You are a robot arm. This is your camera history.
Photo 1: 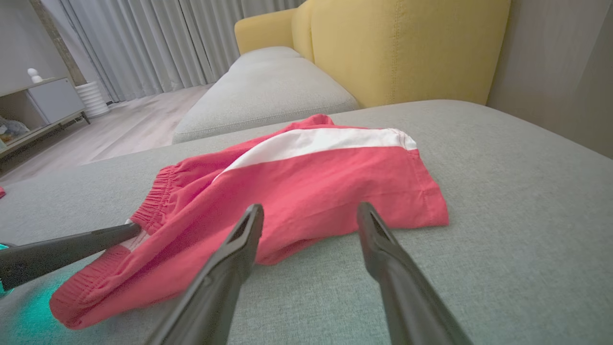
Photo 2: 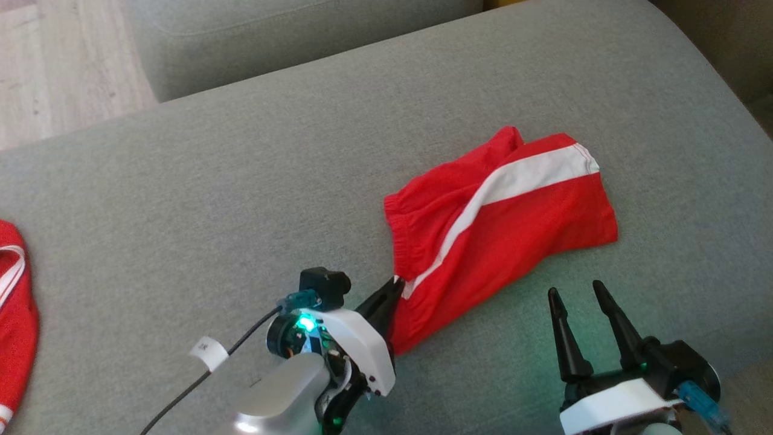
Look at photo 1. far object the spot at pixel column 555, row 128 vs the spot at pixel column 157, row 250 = spot at pixel column 555, row 128
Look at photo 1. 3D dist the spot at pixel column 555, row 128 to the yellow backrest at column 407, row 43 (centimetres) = 38
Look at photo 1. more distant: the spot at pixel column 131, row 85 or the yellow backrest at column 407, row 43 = spot at pixel column 131, row 85
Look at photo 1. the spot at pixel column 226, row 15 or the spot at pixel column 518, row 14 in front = spot at pixel column 518, row 14
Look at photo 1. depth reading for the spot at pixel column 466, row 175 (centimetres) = 24
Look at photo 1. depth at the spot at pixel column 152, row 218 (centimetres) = 20
